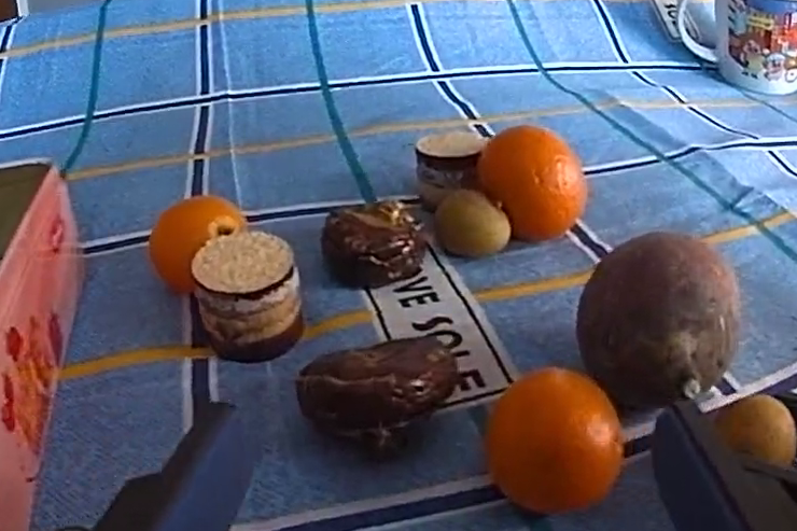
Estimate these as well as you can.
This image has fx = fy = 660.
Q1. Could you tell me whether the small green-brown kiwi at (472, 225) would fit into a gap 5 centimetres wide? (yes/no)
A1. Yes

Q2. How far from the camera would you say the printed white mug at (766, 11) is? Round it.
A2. Roughly 43 centimetres

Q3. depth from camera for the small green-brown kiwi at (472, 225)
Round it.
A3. Roughly 25 centimetres

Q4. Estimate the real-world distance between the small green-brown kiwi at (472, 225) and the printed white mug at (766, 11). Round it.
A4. Roughly 34 centimetres

